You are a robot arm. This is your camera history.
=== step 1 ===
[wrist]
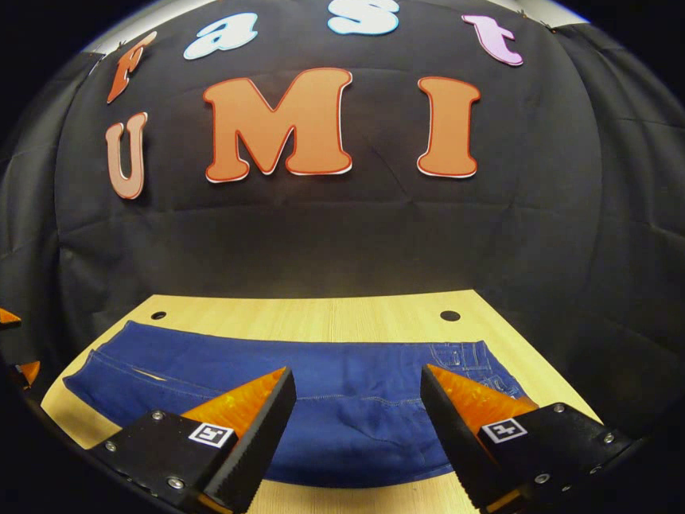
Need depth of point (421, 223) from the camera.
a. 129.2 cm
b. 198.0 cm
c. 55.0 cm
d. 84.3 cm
c
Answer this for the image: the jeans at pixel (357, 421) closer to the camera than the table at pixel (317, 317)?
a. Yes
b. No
a
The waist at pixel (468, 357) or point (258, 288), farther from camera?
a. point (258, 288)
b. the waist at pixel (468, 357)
a
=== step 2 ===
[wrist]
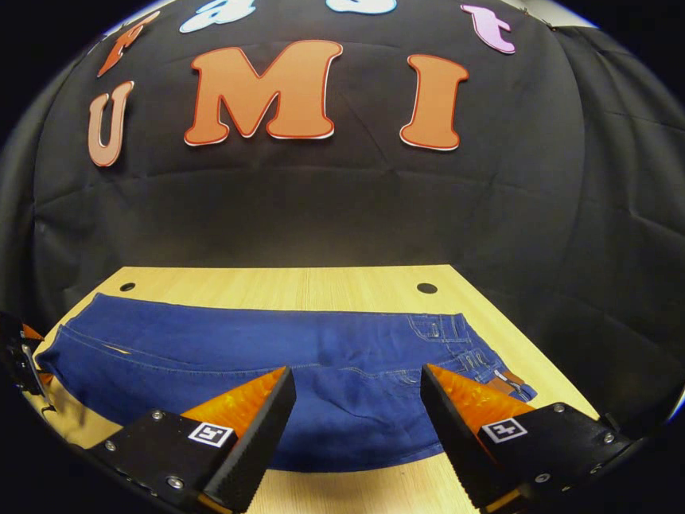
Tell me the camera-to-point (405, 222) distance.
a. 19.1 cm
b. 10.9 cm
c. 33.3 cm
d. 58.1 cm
d
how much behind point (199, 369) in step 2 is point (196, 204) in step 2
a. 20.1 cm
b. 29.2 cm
a
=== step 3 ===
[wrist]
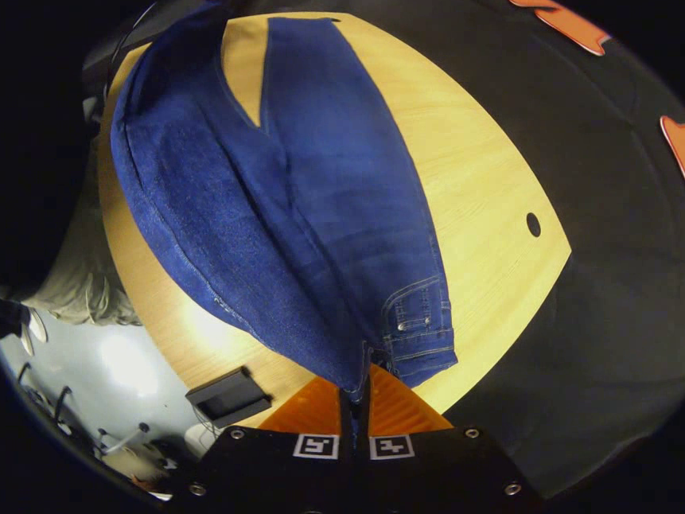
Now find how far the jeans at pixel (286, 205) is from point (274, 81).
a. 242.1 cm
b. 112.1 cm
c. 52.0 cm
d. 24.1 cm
d
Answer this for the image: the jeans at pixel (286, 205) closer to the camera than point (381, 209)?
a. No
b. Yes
b
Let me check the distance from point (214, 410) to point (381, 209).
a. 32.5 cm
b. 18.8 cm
a
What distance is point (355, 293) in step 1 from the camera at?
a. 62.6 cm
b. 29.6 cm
a
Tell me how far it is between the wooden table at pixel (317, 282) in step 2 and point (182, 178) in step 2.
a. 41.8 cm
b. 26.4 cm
a
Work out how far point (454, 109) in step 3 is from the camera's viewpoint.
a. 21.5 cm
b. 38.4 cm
b
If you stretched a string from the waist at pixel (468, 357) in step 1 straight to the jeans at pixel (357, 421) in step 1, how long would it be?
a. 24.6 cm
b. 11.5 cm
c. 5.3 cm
a
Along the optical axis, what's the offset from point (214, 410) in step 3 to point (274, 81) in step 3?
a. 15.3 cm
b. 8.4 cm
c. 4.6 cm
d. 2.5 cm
b
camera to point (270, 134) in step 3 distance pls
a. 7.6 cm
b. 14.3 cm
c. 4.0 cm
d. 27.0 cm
d
